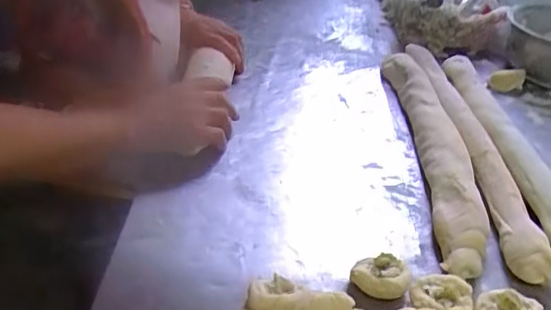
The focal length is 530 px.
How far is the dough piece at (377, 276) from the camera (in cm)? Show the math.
Edge pixels: (349, 276), (411, 276)
Real span ≈ 5.4 cm
Span in pixels = 411 − 349 = 62 px
Distance = focal length × real span / span in pixels = 530 × 5.4 / 62 = 46.2 cm
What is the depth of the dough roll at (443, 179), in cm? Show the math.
Edge pixels: (407, 54), (475, 278)
Real span ≈ 27.7 cm
Span in pixels = √((475 − 407)² + (278 − 54)²) = 234 px
Distance = focal length × real span / span in pixels = 530 × 27.7 / 234 = 62.7 cm
